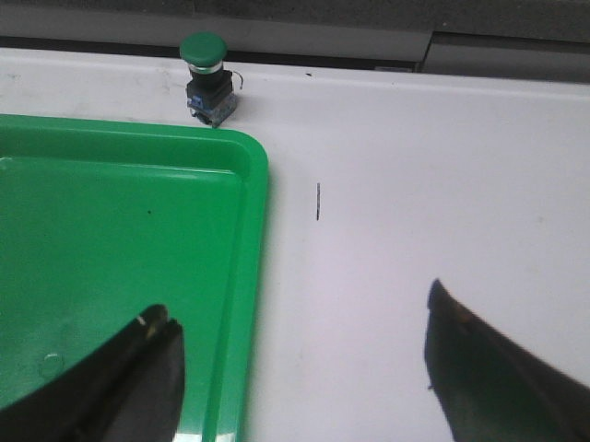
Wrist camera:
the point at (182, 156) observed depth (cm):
38.3
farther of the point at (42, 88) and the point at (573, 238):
point at (42, 88)
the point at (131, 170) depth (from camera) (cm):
38.8
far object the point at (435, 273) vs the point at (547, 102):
point at (547, 102)
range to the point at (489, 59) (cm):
46.2
